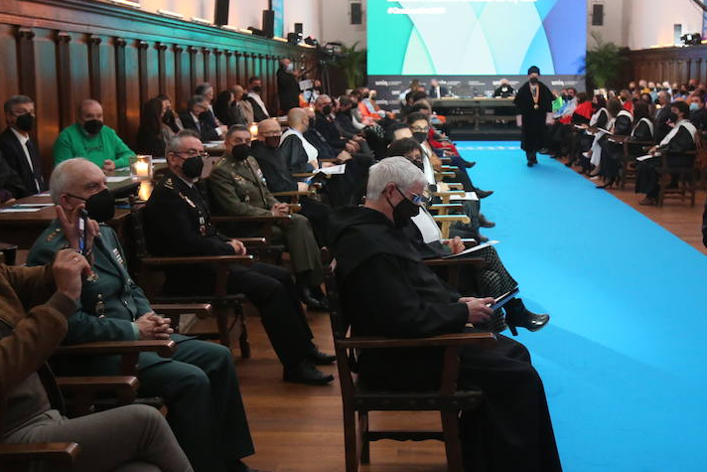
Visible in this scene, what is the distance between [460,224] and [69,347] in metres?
3.30

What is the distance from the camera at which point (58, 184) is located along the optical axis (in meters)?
3.05

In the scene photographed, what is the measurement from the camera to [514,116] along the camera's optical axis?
19837 mm

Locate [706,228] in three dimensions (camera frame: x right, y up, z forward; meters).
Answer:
(1.12, 0.02, 2.77)

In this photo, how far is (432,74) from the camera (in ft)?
73.2

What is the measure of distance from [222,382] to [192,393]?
0.19m

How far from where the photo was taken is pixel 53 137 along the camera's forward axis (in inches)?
277

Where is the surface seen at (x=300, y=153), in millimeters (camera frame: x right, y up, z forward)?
(-442, 701, 7652)

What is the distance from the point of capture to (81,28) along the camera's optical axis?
7553mm

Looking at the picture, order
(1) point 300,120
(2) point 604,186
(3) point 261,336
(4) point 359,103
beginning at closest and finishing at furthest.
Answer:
(3) point 261,336
(1) point 300,120
(2) point 604,186
(4) point 359,103

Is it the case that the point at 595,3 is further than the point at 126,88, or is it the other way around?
the point at 595,3

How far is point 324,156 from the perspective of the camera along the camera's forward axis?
9548mm

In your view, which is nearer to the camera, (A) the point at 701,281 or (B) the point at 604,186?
(A) the point at 701,281

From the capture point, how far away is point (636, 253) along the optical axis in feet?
23.9

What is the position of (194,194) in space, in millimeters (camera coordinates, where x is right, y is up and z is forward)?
(-765, 206, 4435)

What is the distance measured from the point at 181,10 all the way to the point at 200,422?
867 centimetres

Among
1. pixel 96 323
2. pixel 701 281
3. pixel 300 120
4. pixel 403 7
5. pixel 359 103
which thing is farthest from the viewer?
pixel 403 7

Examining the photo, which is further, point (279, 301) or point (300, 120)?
point (300, 120)

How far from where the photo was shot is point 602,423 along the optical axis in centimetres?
380

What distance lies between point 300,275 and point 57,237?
2473 millimetres

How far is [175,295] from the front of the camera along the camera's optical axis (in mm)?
4247

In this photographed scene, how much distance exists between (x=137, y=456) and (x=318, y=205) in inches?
146

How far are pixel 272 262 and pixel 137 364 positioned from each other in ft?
8.10
